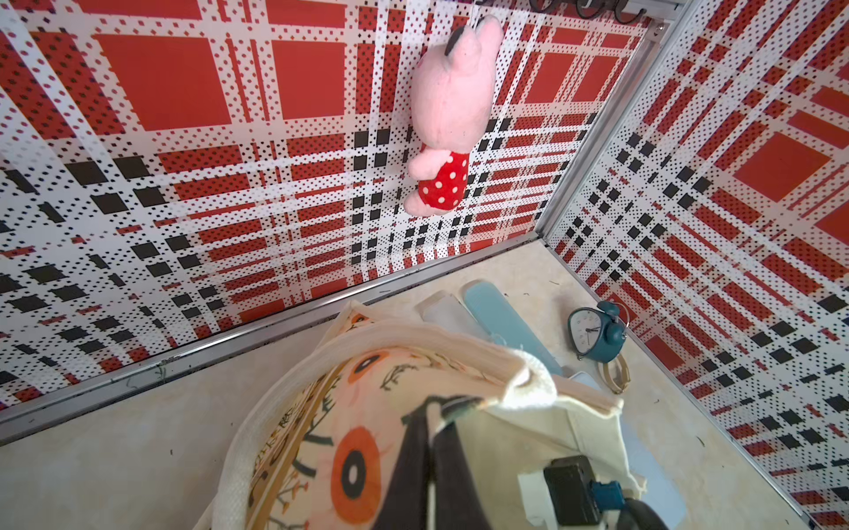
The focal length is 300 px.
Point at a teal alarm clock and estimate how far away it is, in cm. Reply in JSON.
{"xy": [597, 328], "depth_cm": 52.9}
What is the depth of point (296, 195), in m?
0.39
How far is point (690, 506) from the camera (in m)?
0.44
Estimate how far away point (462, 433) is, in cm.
23.9
